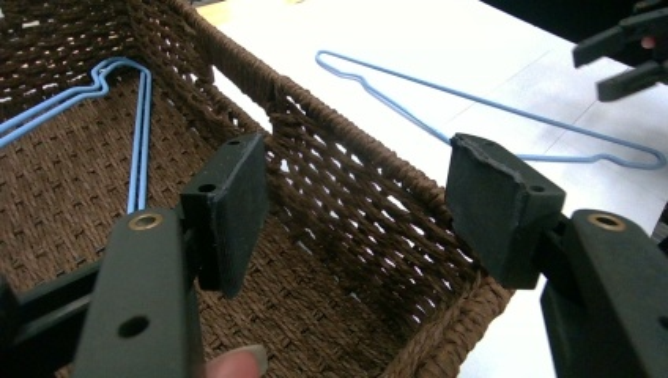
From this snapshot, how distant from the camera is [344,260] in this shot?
0.720 feet

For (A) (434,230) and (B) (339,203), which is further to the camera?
(B) (339,203)

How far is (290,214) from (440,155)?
0.538 ft

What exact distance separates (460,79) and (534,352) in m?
0.314

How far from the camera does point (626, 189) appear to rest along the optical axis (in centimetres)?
32.7

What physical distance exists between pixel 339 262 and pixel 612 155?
331mm

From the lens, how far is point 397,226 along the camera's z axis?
6.49 inches

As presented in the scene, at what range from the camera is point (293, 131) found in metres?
0.197

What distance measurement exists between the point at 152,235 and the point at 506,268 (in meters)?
0.082

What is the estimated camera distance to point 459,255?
0.145m

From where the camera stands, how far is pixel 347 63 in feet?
1.351

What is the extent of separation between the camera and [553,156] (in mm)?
342

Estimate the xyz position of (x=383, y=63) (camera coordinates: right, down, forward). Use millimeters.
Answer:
(61, -155, 421)

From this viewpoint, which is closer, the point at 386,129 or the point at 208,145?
the point at 208,145

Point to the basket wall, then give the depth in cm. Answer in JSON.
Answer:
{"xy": [347, 196], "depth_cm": 18.4}

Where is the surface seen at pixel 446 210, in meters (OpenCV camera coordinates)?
(0.046, 0.009, 0.139)

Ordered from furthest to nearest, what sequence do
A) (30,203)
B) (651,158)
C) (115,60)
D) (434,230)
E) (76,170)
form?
(651,158), (115,60), (76,170), (30,203), (434,230)

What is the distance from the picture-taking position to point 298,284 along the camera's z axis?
22.8 cm
